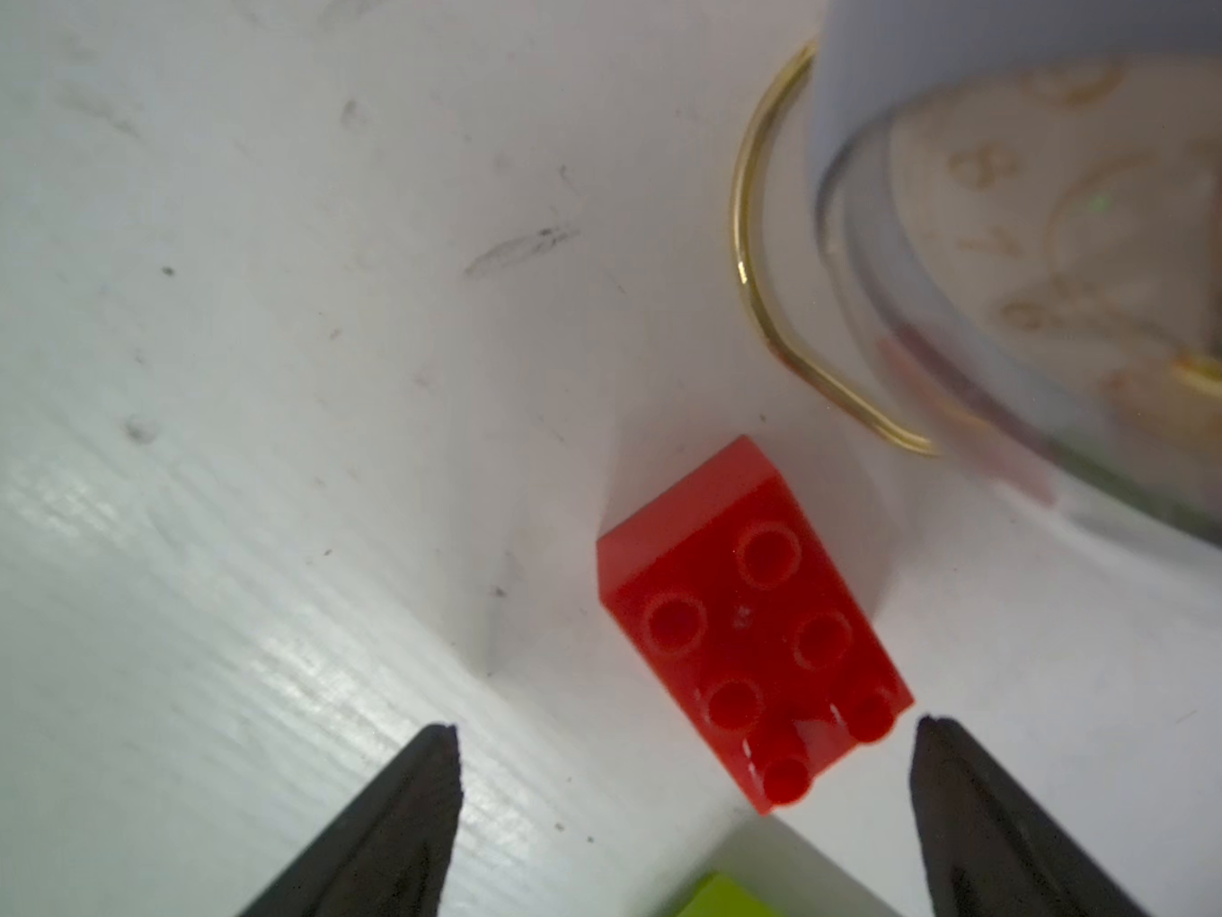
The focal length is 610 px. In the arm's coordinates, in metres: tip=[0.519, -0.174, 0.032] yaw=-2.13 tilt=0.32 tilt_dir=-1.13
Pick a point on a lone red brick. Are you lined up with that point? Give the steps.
Lone red brick: at (749, 618)
Spot straight below the gripper: (664, 678)
Error right in the picture ≈ 0.010 m
Error up in the picture ≈ 0.022 m
Picture right, in the arm's axes = (cos(yaw), sin(yaw)) = (cos(-2.13), sin(-2.13)) = (-0.531, -0.848)
Picture up, in the arm's axes = (-sin(yaw), cos(yaw)) = (0.848, -0.531)
Move = error right × picture right + error up × picture up = 0.010 × (-0.531, -0.848) + 0.022 × (0.848, -0.531) = (0.013, -0.020) m
Goal = tip + move = (0.519, -0.174) + (0.013, -0.020) = (0.532, -0.194) m
Distance to move = √(0.013² + (-0.020)²) = 0.024 m
Lined up (within 0.02 m)? 0.024 ≥ 0.02, so no
